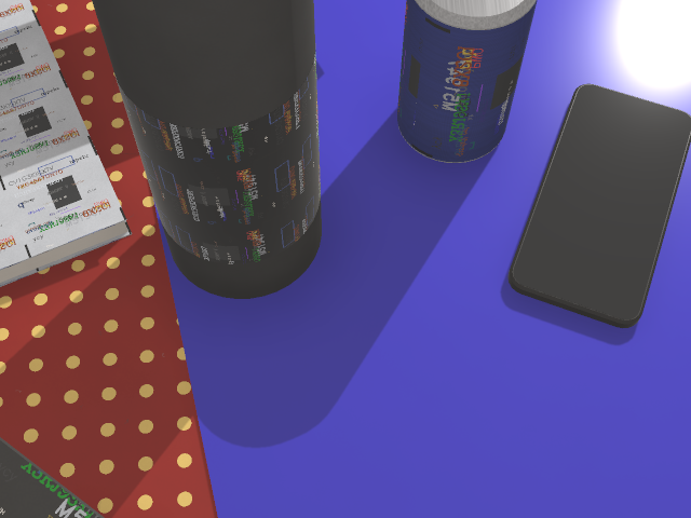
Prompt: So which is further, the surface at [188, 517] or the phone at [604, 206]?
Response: the phone at [604, 206]

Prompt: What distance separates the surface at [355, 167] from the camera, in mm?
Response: 576 mm

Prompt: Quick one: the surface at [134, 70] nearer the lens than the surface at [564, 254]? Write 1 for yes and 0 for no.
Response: 1

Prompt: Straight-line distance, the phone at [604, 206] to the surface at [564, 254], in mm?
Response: 40 mm

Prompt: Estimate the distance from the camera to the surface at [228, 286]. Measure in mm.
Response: 522 mm

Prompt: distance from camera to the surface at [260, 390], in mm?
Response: 508 mm

